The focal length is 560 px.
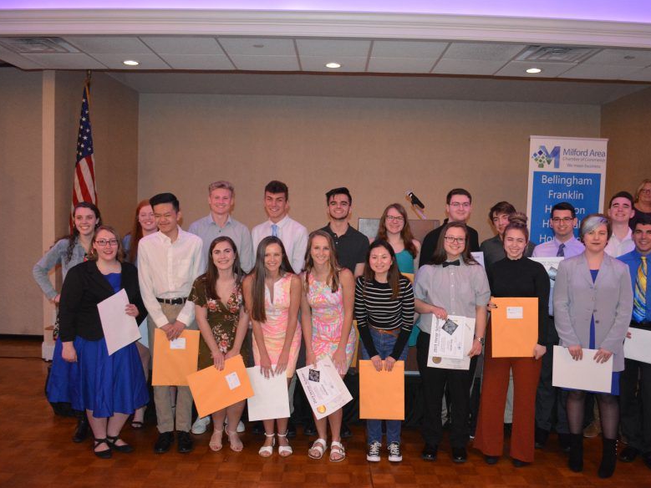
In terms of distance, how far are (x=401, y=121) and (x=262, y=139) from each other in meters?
2.20

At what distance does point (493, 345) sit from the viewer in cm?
363

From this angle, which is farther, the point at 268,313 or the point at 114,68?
the point at 114,68

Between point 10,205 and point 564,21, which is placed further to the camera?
point 10,205

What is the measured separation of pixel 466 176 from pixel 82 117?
5.58 metres

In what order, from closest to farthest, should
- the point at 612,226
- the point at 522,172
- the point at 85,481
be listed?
the point at 85,481, the point at 612,226, the point at 522,172

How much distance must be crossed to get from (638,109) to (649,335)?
5.36m

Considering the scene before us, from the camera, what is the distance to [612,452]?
3.59m

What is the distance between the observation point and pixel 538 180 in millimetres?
6417

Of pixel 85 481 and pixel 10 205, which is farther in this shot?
pixel 10 205

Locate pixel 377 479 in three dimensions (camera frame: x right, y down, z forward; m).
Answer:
(0.33, 1.48, 3.49)

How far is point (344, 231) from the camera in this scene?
14.1 feet

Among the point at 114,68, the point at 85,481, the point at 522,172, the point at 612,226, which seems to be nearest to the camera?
the point at 85,481

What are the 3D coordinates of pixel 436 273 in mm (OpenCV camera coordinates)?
(741, 198, 3693)

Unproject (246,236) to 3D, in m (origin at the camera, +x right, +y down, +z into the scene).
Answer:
(-0.62, -0.06, 4.40)

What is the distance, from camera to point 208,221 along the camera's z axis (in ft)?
14.6

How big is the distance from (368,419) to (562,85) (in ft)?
19.4

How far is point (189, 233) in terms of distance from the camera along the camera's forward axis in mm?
4011

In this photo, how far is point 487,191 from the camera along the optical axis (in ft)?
29.0

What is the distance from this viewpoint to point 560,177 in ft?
21.1

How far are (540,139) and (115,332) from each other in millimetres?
5021

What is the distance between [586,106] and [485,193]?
6.94 ft

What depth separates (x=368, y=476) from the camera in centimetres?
353
